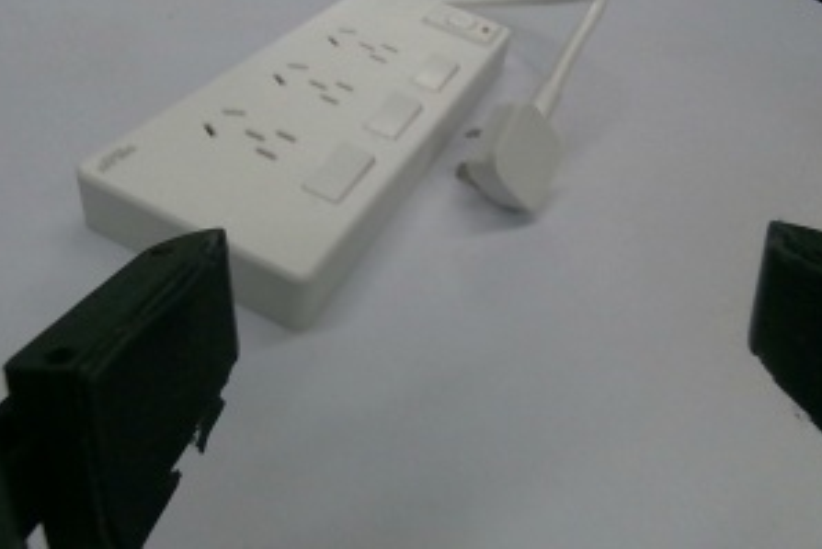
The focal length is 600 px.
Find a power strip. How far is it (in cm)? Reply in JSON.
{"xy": [285, 155], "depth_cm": 21.1}
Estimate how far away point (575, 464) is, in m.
0.176
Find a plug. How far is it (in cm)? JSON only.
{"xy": [508, 169], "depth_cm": 23.1}
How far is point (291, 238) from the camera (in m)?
0.185
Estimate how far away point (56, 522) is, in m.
0.062
